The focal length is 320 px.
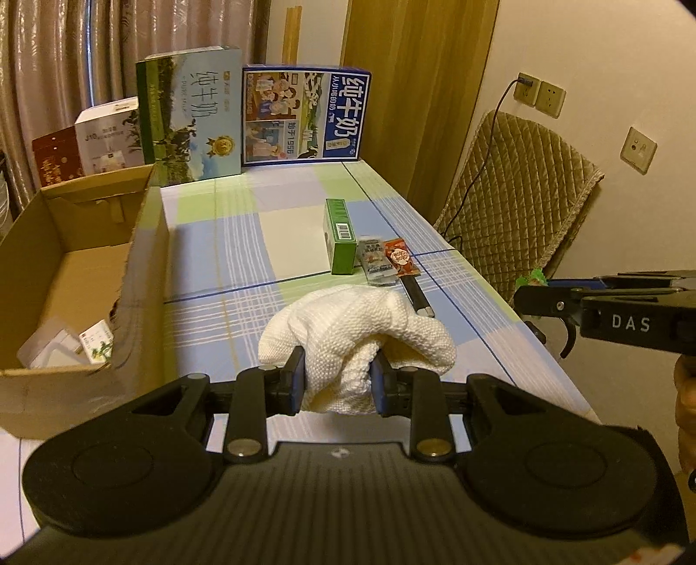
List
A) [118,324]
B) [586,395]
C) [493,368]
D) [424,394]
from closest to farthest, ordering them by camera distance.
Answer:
1. [424,394]
2. [118,324]
3. [493,368]
4. [586,395]

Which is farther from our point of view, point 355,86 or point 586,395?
point 586,395

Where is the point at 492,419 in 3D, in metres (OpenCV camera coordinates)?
(0.037, 0.035, 0.067)

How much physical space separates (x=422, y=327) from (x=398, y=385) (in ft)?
0.144

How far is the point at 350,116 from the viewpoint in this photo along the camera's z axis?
0.676 m

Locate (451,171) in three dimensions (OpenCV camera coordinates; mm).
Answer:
(399, -375, 1075)

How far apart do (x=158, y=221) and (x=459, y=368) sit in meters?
0.433

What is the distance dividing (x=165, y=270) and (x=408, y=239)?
0.391m

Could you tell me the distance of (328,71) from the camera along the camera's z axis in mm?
588

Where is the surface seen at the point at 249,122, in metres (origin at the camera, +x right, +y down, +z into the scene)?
(-0.192, -0.324, 0.613)

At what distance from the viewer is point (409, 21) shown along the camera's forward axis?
641 mm

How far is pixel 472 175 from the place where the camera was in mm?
927

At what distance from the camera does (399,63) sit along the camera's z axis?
28.37 inches

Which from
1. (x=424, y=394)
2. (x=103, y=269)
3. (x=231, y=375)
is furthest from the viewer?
(x=103, y=269)

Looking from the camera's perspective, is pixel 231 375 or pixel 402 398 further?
pixel 231 375

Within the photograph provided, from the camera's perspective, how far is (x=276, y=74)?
22.07 inches

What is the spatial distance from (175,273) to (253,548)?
0.445 metres

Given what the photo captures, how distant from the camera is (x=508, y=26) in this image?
674 mm

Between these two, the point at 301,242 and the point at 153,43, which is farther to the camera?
the point at 153,43

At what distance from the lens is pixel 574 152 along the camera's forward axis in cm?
61.3

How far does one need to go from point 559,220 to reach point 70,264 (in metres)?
1.049

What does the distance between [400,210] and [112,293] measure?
52.2 cm

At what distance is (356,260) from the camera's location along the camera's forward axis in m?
0.481
